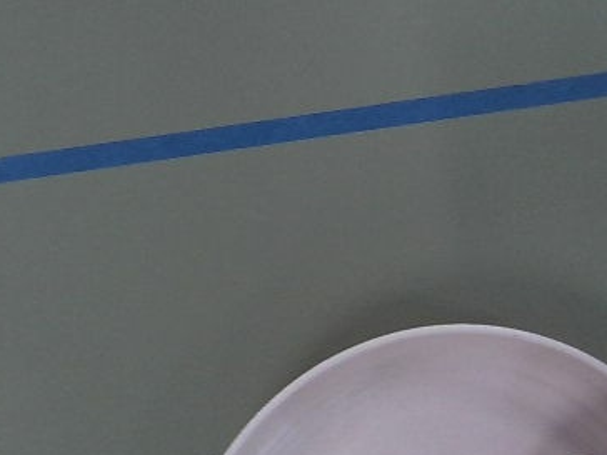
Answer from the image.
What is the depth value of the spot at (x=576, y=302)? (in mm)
Estimated at 306 millimeters.
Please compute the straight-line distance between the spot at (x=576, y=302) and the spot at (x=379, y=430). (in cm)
I get 9.3 centimeters.
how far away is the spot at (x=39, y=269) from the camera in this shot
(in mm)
Maybe 298 millimeters.
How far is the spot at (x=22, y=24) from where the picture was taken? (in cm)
The spot at (x=22, y=24) sits about 30.6 centimeters away.
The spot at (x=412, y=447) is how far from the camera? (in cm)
Looks like 29.2 centimeters.
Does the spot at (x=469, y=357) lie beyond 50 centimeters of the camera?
No.
